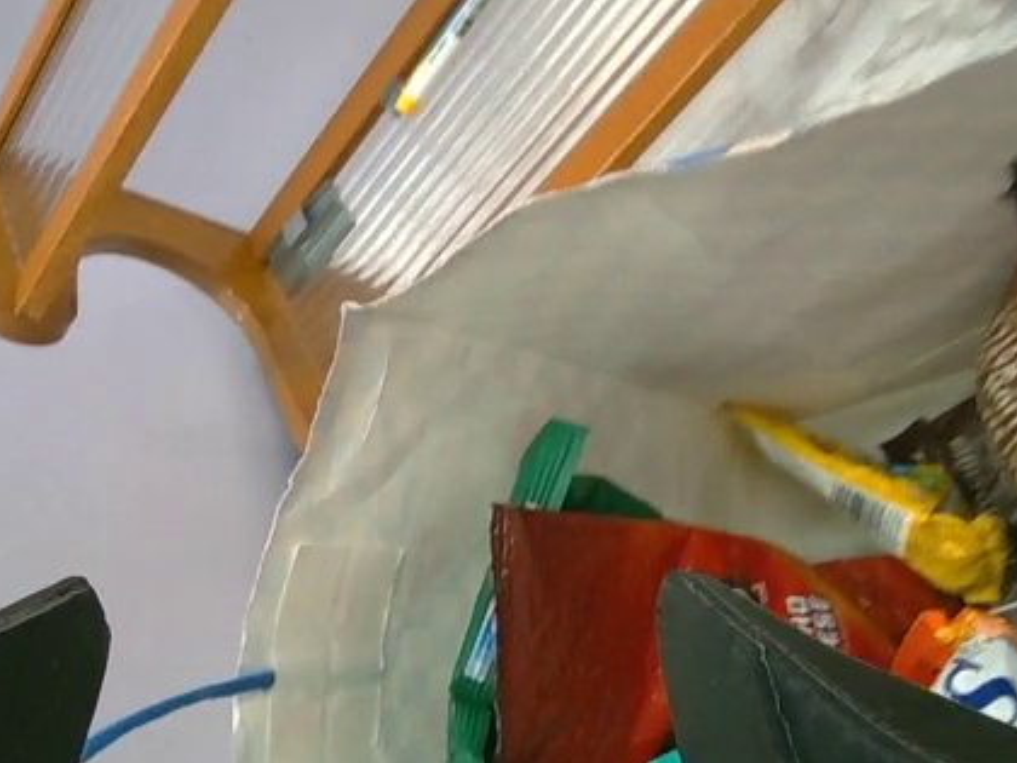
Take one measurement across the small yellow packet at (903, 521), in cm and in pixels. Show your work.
True size ~ 9.4 cm
Edge pixels: (766, 454), (1004, 570)
Apparent size = sqrt((1004 - 766)**2 + (570 - 454)**2) = 265 px
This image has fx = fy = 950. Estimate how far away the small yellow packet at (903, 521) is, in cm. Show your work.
Distance from the camera = focal length * true size / apparent size = 950 * 9.4 / 265 = 33.7 cm
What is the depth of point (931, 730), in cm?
8.3
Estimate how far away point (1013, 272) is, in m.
0.259
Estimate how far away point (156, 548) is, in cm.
56.5
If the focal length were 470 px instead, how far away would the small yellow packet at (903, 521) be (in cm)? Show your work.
Distance from the camera = focal length * true size / apparent size = 470 * 9.4 / 265 = 16.7 cm
